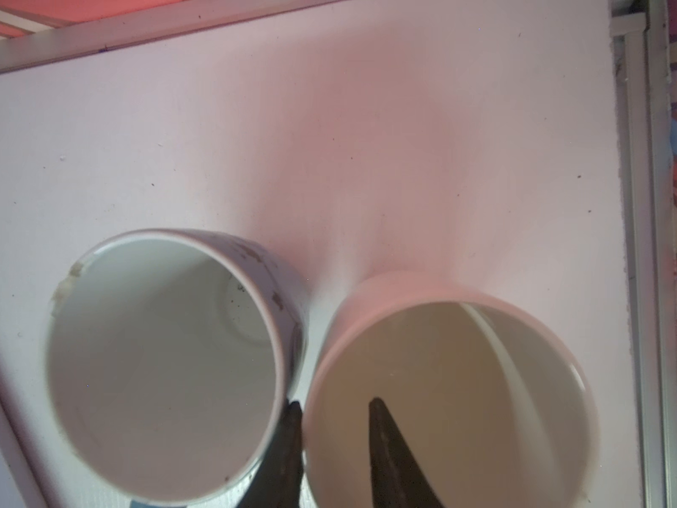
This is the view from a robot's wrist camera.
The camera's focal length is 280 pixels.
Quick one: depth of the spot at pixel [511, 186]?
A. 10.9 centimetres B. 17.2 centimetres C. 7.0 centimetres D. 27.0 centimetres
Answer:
B. 17.2 centimetres
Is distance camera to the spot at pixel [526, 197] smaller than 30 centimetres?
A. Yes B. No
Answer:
A. Yes
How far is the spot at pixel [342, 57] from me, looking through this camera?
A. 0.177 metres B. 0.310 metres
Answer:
A. 0.177 metres
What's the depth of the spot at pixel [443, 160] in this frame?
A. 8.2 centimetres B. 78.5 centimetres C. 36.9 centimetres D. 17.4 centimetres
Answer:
D. 17.4 centimetres
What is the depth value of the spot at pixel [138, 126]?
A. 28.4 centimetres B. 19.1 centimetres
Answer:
B. 19.1 centimetres
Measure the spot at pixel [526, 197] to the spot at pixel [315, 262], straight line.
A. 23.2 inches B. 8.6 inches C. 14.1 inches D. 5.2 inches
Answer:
D. 5.2 inches
